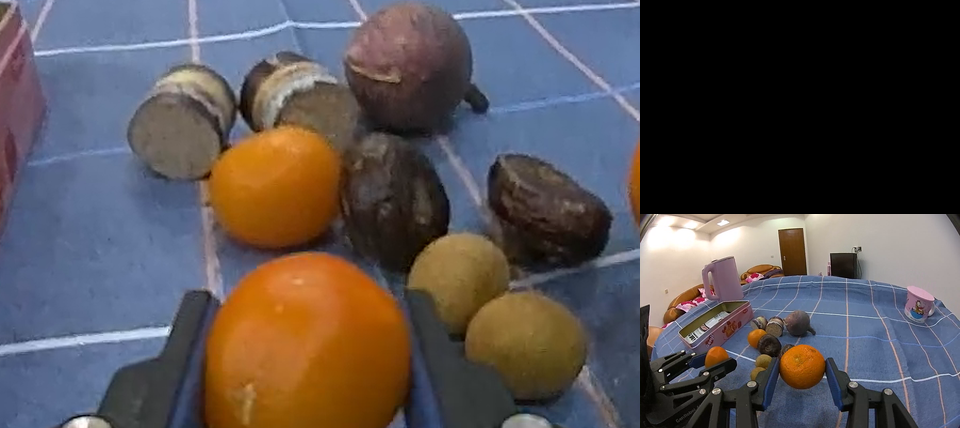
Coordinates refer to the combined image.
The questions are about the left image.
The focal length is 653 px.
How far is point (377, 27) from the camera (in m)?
0.232
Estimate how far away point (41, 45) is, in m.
0.319
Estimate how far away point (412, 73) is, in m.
0.222
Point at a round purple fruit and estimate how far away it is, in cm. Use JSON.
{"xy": [407, 69], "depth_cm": 22.2}
